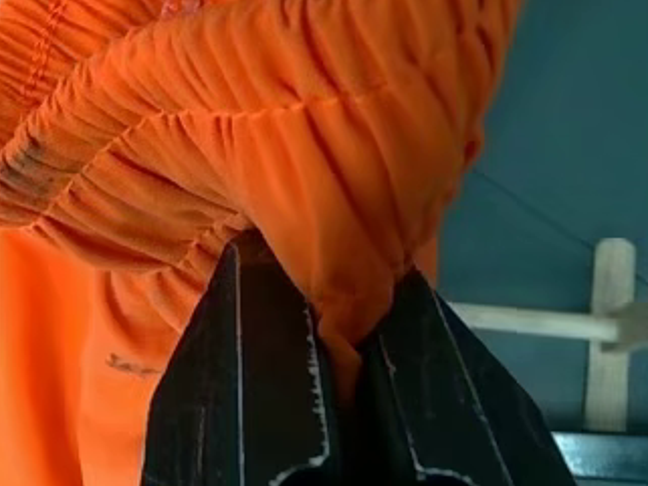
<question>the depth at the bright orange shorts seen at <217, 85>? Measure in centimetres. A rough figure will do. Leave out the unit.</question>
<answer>7</answer>
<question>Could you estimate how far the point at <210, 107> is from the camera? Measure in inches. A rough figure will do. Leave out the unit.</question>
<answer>3</answer>
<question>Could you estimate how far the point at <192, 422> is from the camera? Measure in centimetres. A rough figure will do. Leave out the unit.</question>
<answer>6</answer>
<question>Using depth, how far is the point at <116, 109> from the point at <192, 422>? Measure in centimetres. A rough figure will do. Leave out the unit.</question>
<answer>4</answer>
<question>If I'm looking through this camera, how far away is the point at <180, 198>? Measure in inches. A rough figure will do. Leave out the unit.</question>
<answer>4</answer>
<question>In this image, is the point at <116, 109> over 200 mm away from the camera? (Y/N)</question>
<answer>N</answer>
